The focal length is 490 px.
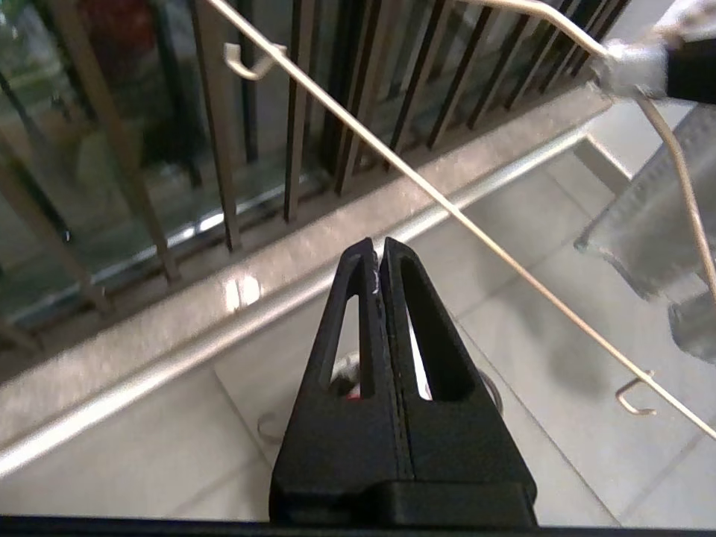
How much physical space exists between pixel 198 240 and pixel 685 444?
4.182 ft

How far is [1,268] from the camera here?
666 millimetres

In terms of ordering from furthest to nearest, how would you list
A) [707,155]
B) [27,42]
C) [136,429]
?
[136,429]
[707,155]
[27,42]

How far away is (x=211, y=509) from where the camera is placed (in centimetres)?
99.4

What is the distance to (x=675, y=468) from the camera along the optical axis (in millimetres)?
1211

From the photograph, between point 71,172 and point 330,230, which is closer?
point 71,172

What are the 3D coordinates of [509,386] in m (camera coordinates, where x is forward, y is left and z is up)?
(1.235, -0.379, -0.298)

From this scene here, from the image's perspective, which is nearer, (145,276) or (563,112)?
(145,276)

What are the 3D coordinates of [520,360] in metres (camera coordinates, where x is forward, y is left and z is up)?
(1.266, -0.417, -0.237)

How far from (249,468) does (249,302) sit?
38.3 cm

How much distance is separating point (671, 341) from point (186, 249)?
50.41 inches

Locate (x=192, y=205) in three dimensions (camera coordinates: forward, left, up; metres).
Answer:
(0.821, 0.286, 0.109)

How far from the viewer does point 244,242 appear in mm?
924

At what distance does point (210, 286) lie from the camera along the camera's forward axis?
3.031 feet

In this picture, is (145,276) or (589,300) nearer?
(145,276)

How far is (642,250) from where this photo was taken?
34.38 inches

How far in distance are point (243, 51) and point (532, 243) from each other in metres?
1.050

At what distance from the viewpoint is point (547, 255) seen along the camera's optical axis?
141.4cm

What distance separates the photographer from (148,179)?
2.313ft

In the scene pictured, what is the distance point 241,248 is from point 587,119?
990 millimetres

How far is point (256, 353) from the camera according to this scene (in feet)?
3.724

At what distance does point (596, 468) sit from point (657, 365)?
34.0cm

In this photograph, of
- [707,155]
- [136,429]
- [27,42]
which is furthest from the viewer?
[136,429]
